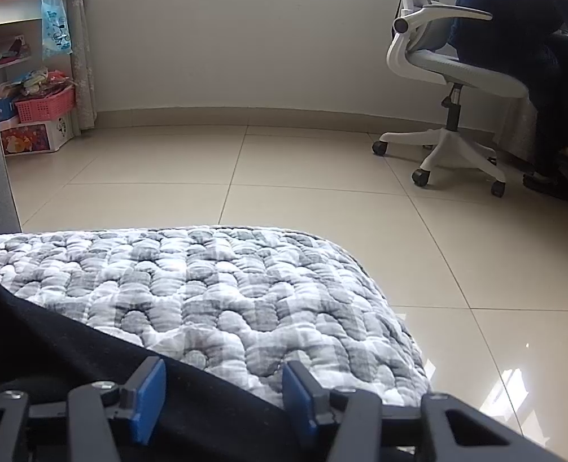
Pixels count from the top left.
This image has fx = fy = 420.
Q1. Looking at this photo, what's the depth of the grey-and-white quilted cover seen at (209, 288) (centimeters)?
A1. 21.1 cm

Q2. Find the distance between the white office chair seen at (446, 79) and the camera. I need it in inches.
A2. 54.1 in

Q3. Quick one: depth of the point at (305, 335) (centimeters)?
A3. 18.9 cm

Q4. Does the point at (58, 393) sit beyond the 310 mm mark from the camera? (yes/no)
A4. no

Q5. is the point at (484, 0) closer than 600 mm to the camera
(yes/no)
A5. no

